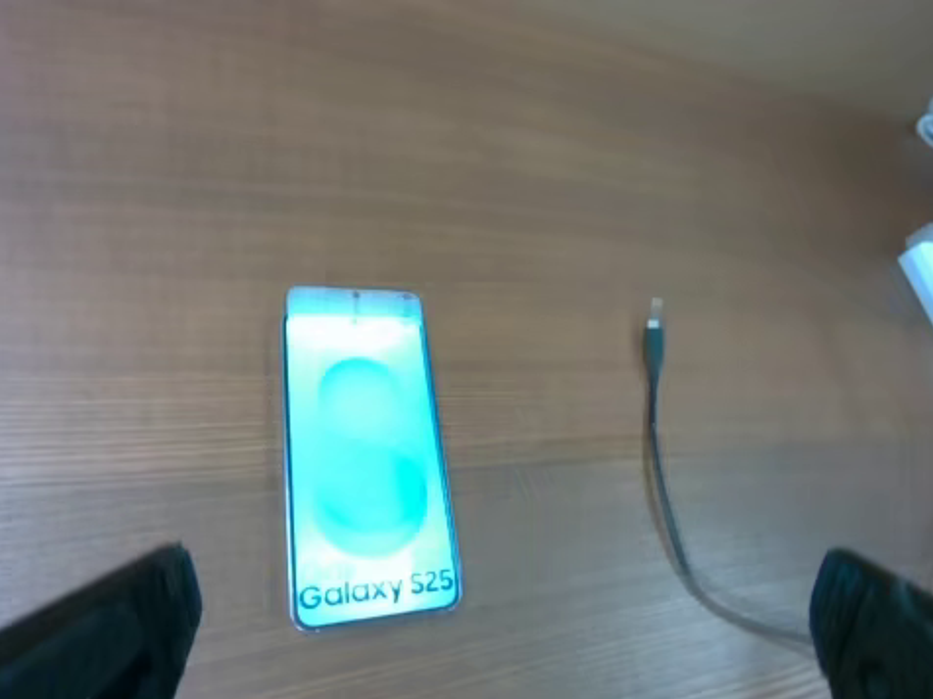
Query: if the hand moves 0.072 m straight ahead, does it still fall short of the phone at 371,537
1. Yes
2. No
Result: 1
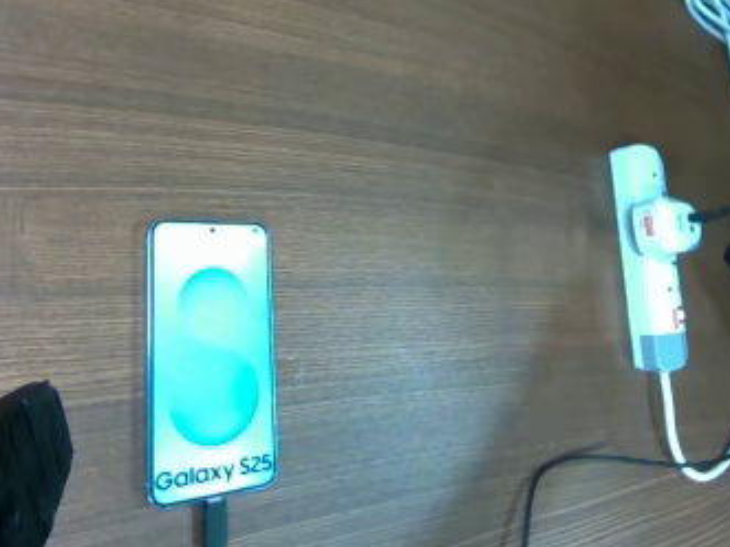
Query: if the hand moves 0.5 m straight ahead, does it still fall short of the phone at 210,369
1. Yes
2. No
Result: 2
